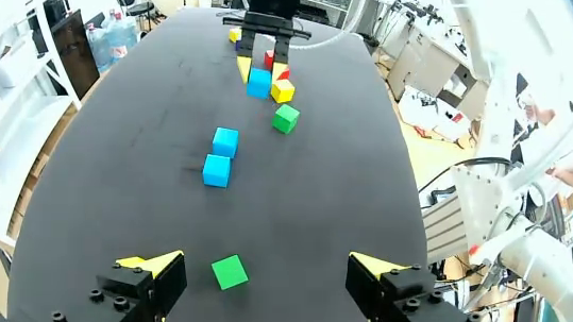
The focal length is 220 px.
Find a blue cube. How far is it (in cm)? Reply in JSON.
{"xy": [216, 168], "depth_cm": 27.9}
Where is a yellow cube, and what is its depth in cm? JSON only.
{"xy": [282, 88], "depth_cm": 37.6}
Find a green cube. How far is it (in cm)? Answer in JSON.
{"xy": [230, 274], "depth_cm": 21.7}
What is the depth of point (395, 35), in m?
1.714
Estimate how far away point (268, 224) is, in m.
0.282
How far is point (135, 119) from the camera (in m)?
0.337
